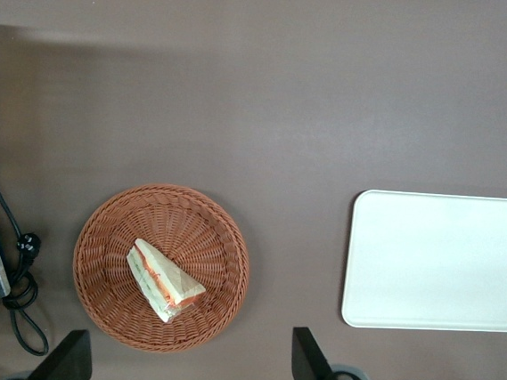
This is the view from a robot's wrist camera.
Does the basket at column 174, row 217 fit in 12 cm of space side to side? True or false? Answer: false
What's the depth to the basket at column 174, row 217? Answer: 0.603 m
